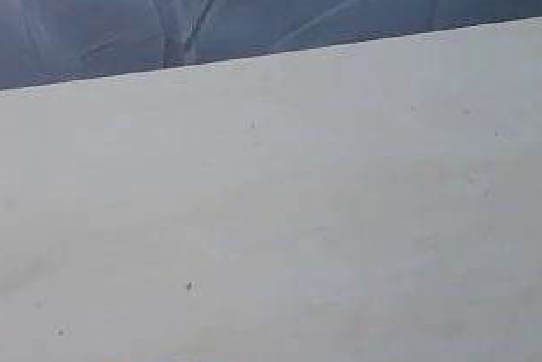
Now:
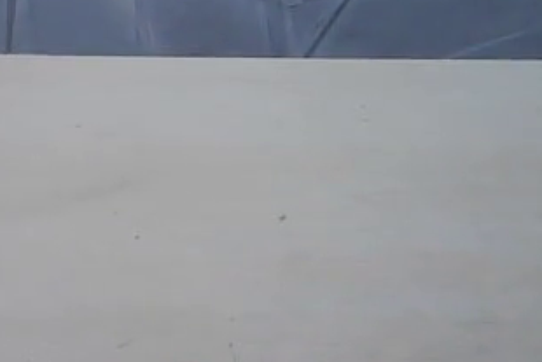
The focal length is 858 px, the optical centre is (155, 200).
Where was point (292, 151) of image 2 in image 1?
[192, 196]
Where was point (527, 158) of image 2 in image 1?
[402, 172]
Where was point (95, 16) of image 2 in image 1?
out of view
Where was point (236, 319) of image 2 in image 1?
out of view
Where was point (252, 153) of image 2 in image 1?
[155, 204]
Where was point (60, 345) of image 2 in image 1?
out of view
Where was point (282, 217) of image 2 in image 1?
[188, 286]
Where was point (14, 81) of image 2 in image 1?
out of view
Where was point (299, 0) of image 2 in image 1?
out of view
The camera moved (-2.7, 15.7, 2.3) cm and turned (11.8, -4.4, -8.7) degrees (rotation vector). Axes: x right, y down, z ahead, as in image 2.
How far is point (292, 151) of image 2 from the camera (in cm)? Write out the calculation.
Same point in image 1: (192, 196)
Lens distortion: small
Without the rotation = (192, 196) rotated by (-11.8, 4.4, 8.7) degrees = (246, 386)
Shift in y = 386 - 151 = 235 px
Pixels from centre = 386 - 200 = 186 px
Depth = (focal length * move down - pixels from centre * move ahead) / shift = (858 * 15.7 - 186 * 2.3) / 235 = (13470.6 - 427.8) / 235 = 13042.8 / 235 = 55.5 cm
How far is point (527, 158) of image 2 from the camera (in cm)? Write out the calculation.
Same point in image 1: (402, 172)
Lens distortion: small
Without the rotation = (402, 172) rotated by (-11.8, 4.4, 8.7) degrees = (468, 396)
Shift in y = 396 - 158 = 238 px
Pixels from centre = 396 - 200 = 196 px
Depth = (focal length * move down - pixels from centre * move ahead) / shift = (858 * 15.7 - 196 * 2.3) / 238 = (13470.6 - 450.8) / 238 = 13019.8 / 238 = 54.7 cm
